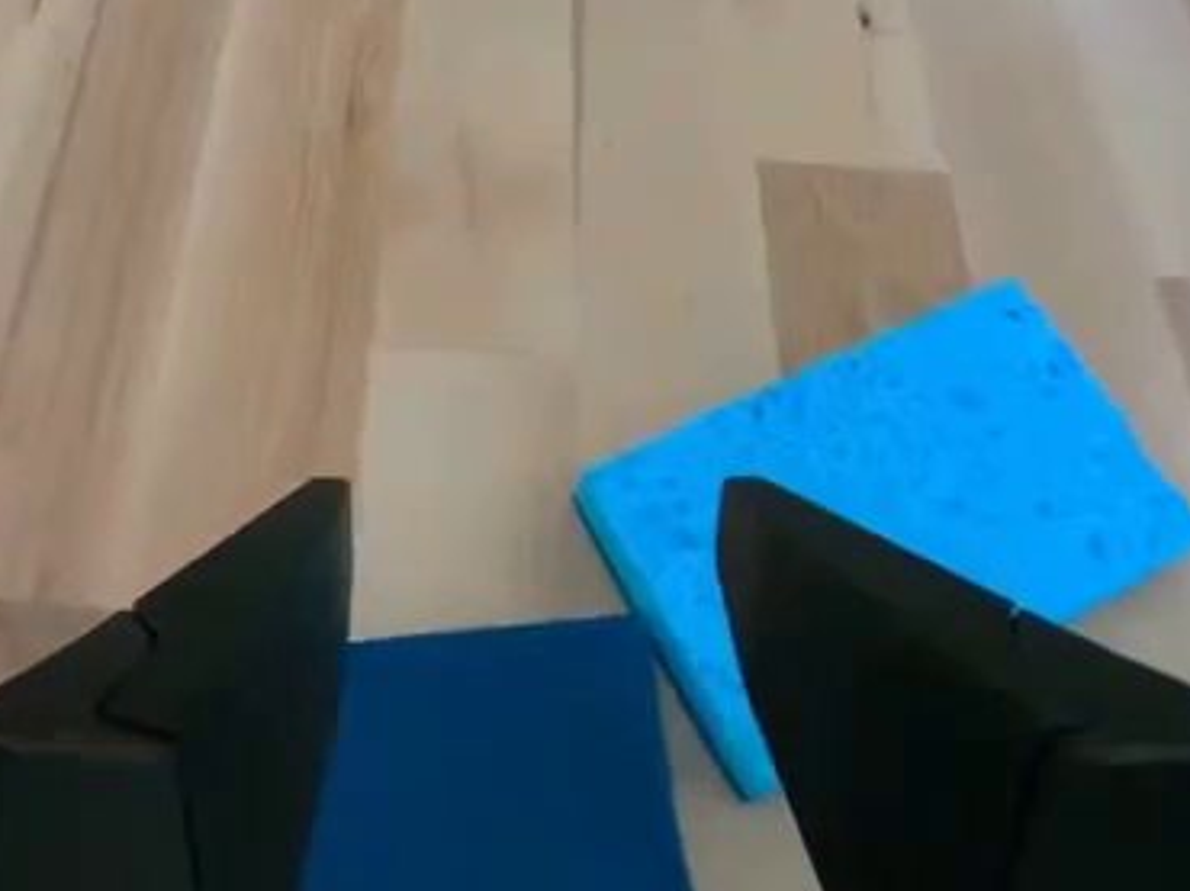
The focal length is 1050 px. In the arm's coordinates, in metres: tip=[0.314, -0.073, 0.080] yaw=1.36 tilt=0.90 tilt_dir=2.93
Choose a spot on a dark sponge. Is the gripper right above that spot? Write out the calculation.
Dark sponge: at (490, 767)
Spot straight below the gripper: (510, 700)
Error right in the image ≈ -0.004 m
Error up in the image ≈ -0.010 m
Image right, in the arm's axes = (cos(yaw), sin(yaw)) = (cos(1.36), sin(1.36)) = (0.209, 0.978)
Image up, in the arm's axes = (-sin(yaw), cos(yaw)) = (-0.978, 0.209)
Move = error right · image right + error up · image up = -0.004 · (0.209, 0.978) + (-0.010) · (-0.978, 0.209) = (0.009, -0.006) m
New position = tip + move = (0.314, -0.073) + (0.009, -0.006) = (0.323, -0.079) m
Distance to move = √(0.009² + (-0.006)²) = 0.011 m
Lined up (within 0.02 m)? 0.011 < 0.02, so yes
